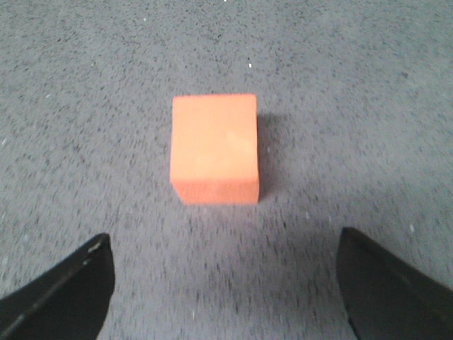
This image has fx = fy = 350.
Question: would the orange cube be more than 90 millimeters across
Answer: Nope.

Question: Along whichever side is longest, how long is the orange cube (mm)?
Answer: It comes to about 83 millimeters.

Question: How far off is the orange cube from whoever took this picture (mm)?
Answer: Estimated at 234 millimeters.

